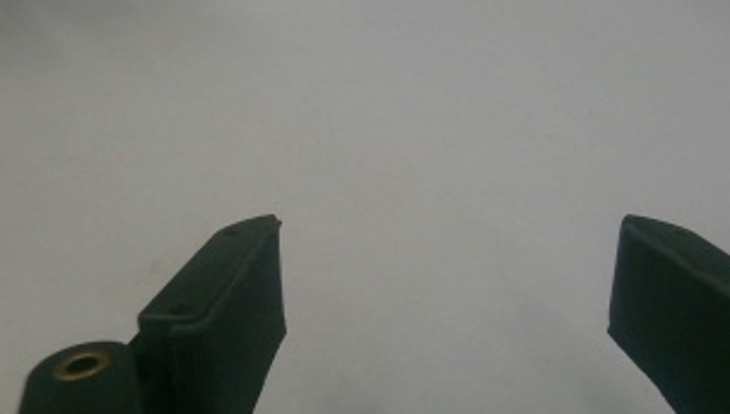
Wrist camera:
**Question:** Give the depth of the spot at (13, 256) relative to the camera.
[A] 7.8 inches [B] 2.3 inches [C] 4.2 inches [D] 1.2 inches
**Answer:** A

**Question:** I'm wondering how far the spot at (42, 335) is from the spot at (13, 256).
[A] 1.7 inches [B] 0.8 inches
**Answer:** A

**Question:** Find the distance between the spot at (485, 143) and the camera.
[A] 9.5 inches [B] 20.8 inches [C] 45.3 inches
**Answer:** A

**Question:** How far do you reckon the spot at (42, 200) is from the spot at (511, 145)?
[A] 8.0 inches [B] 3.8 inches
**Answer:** A

